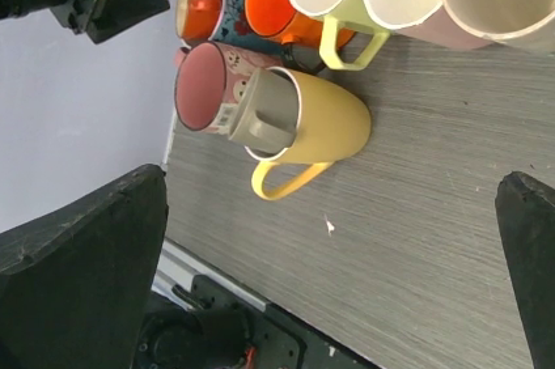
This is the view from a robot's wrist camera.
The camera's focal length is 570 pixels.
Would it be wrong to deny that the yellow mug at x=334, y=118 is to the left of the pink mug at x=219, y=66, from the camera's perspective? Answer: no
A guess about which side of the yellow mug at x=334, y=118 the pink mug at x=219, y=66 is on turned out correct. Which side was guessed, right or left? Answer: left
